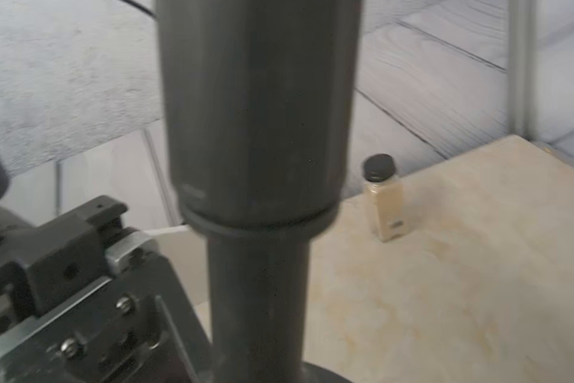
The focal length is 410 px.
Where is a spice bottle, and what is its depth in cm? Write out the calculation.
Pixel: (381, 180)
Endpoints: (379, 154), (390, 239)
Size in the image = √((390 - 379)² + (239 - 154)²) = 86 px
True size ≈ 11.3 cm
Depth = focal length · true size / size in the image = 410 · 11.3 / 86 = 53.9 cm
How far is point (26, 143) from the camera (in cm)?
54.1
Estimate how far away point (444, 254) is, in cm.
51.1
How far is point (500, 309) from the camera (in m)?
0.43
